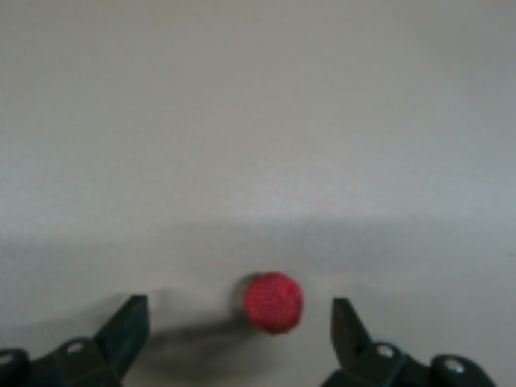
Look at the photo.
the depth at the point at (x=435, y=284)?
I'd estimate 21.0 cm.
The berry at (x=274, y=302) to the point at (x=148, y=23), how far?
About 16.9 cm apart.
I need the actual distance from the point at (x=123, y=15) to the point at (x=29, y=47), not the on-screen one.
I'd say 5.0 cm.
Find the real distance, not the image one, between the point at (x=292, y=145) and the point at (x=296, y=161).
My estimate is 1.1 cm.
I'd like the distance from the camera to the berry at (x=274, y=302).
The camera is 16.0 cm from the berry at (x=274, y=302).
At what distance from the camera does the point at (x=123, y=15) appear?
17.3 cm or so.
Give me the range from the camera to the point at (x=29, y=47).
Maybe 15.7 cm.
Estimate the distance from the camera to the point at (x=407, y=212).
About 21.0 cm.
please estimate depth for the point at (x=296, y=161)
About 19.2 cm from the camera.
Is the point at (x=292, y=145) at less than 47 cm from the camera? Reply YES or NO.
YES
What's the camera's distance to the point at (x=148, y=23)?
It's roughly 17.6 cm from the lens.
